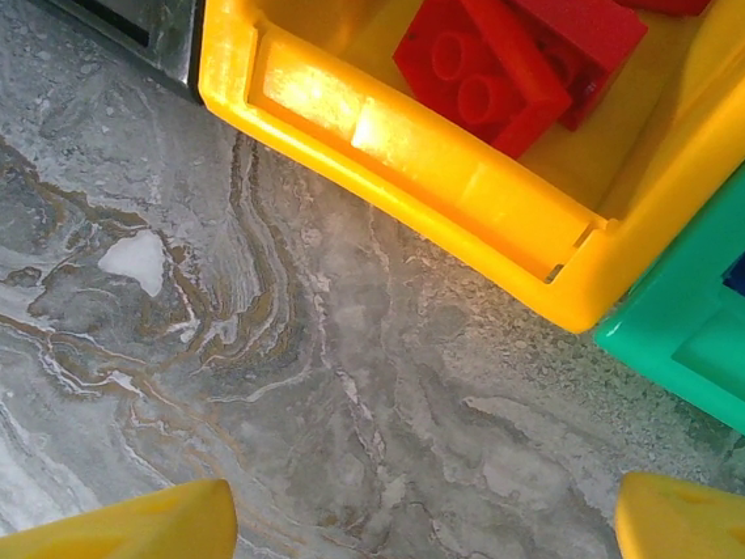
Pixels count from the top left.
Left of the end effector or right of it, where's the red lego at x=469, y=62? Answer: Right
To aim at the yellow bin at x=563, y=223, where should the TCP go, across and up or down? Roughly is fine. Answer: 0.03m right, then 0.04m up
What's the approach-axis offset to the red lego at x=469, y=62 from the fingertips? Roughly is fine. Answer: 0.09m
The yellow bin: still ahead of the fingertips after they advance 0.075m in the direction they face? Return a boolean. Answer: False
